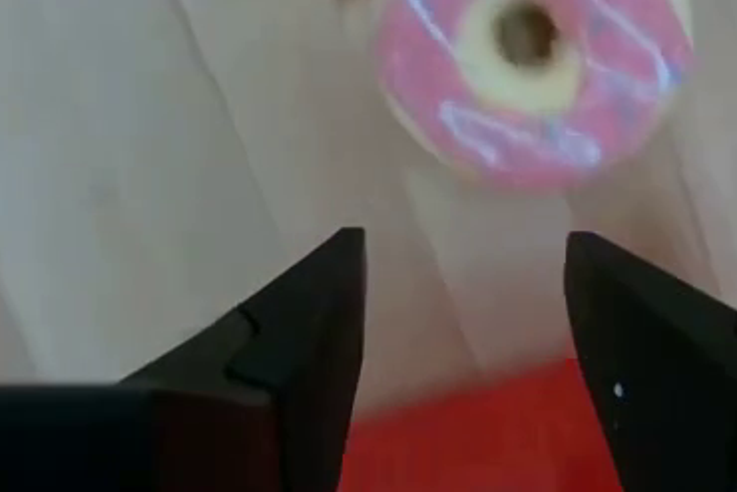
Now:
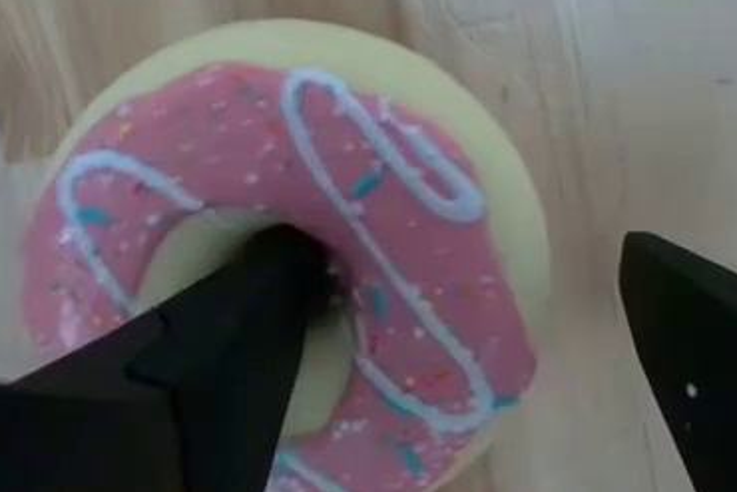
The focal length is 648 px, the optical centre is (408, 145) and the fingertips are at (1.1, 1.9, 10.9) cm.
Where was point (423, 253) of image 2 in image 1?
out of view
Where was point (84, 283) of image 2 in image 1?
[427, 38]
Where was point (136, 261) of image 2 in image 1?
[455, 21]
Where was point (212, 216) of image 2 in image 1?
out of view
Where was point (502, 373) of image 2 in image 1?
[673, 56]
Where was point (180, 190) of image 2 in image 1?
out of view
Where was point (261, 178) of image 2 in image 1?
out of view
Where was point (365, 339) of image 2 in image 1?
[591, 47]
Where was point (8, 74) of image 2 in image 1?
out of view
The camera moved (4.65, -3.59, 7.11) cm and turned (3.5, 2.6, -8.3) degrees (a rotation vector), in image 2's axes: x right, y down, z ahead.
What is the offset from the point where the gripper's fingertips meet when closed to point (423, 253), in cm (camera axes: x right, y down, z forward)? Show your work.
Same point in image 1: out of view, so can't triangulate
Depth ~ 8.9 cm
Right of the camera = (x - centre x) * depth / focal length = (423 - 408) * 8.9 / 648 = 0.2 cm
Down from the camera = (y - centre y) * depth / focal length = (253 - 145) * 8.9 / 648 = 1.5 cm
From the fingertips = (right, down, depth) - fingertips = (0.2, 1.5, 8.9) - (1.1, 1.9, 10.9) = (-0.9, -0.4, -2.0) cm
Between the fingers? maybe
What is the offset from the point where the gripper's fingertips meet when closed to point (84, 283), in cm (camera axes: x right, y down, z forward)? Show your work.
Same point in image 1: (427, 38)
Lens distortion: small
Without the rotation = (427, 38) rotated by (-3.5, -2.6, 8.3) degrees = (410, 80)
Shift in x = 410 - 84 = 326 px
Pixels from centre = 410 - 408 = 2 px
Depth = (focal length * move right - pixels from centre * move ahead) / shift = (648 * 4.65 - 2 * 7.11) / 326 = (3013.2 - 14.22) / 326 = 2998.98 / 326 = 9.2 cm
Right of the camera = (x - centre x) * depth / focal length = (84 - 408) * 9.2 / 648 = -4.6 cm
Down from the camera = (y - centre y) * depth / focal length = (283 - 145) * 9.2 / 648 = 2.0 cm
From the fingertips = (right, down, depth) - fingertips = (-4.6, 2.0, 9.2) - (1.1, 1.9, 10.9) = (-5.7, 0.1, -1.7) cm
Between the fingers? no
